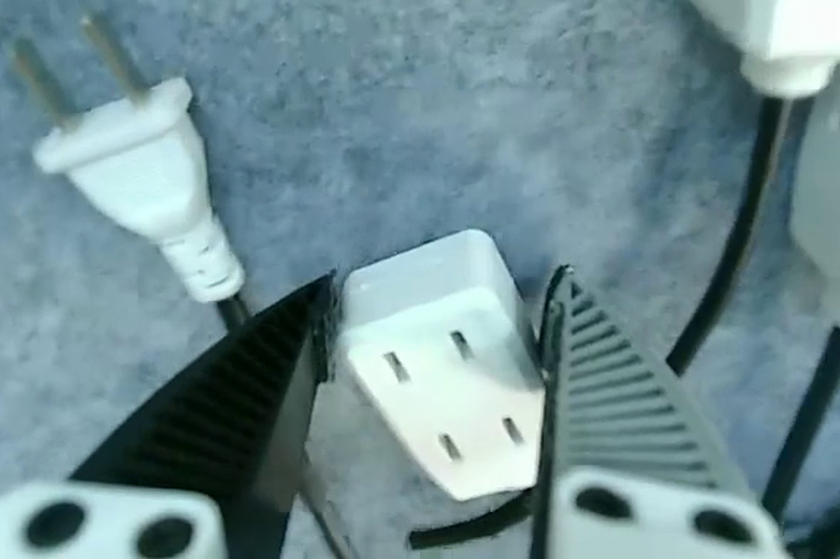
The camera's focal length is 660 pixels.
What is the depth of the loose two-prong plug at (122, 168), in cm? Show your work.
True size ~ 2.3 cm
Endpoints: (72, 183), (203, 145)
Apparent size = sqrt((203 - 72)**2 + (183 - 145)**2) = 136 px
Depth = focal length * true size / apparent size = 660 * 2.3 / 136 = 11.2 cm
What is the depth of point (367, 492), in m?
0.165
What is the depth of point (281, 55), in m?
0.106
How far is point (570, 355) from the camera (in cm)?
10.1
